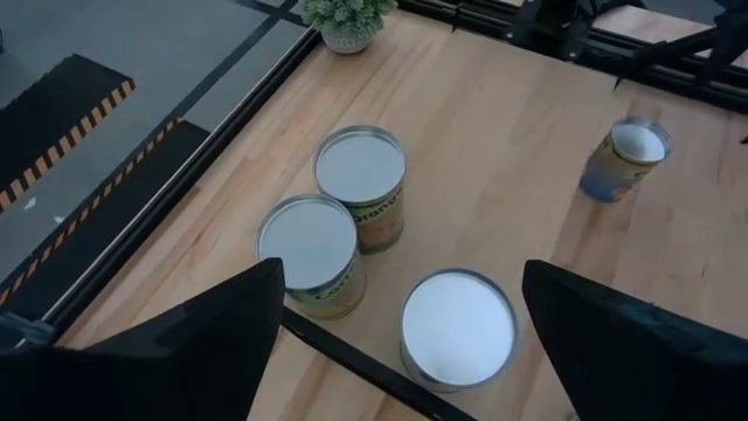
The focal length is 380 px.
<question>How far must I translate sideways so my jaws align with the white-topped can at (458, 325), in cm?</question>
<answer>3.8 centimeters to the right</answer>
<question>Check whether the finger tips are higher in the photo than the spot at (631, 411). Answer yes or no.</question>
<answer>yes</answer>
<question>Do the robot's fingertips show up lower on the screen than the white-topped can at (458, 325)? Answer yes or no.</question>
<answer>no</answer>
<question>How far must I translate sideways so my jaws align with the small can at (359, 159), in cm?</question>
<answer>2.3 centimeters to the left</answer>
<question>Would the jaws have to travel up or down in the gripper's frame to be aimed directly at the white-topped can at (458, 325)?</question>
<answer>down</answer>
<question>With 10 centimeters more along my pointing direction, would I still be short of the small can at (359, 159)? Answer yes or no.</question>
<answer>yes</answer>
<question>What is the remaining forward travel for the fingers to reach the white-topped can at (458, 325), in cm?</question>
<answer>9.0 centimeters</answer>
